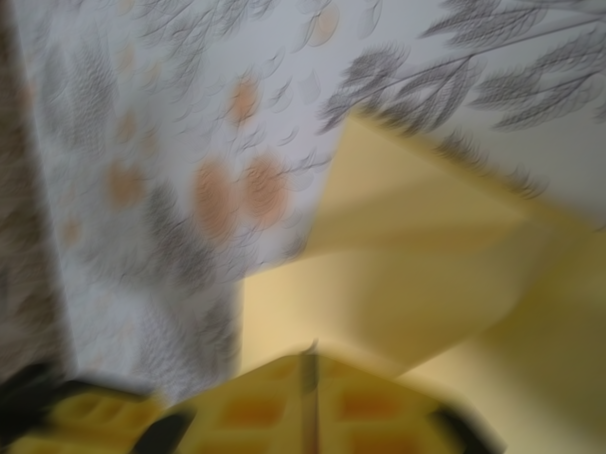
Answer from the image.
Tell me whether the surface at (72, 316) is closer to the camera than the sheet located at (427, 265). no
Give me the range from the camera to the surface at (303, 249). 13.5 cm
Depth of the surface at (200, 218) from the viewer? 19.2 cm
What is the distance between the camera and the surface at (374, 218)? 10.6 cm
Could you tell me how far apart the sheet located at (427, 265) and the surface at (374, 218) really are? 2.4 cm
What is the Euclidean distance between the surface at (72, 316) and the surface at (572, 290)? 58.6 cm
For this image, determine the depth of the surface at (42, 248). 60.9 cm
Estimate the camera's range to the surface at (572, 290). 7.6 cm
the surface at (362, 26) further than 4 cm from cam yes
